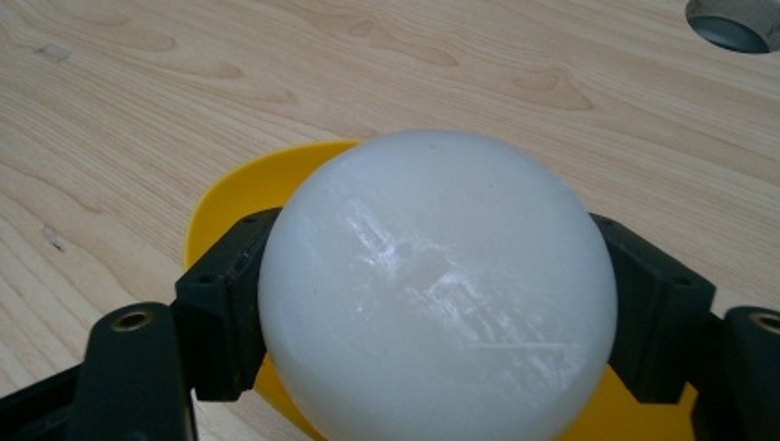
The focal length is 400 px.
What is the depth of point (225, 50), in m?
0.218
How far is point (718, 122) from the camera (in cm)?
17.6
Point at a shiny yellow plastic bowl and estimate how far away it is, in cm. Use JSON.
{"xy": [256, 188], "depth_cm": 11.3}
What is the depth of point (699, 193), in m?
0.161
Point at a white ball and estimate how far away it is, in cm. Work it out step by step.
Pixel: (436, 280)
Endpoints: (260, 285), (613, 285)
Size in pixels = 613 - 260 = 353 px
Actual size ≈ 6.2 cm
Distance = focal length · actual size / size in pixels = 400 · 6.2 / 353 = 7.0 cm
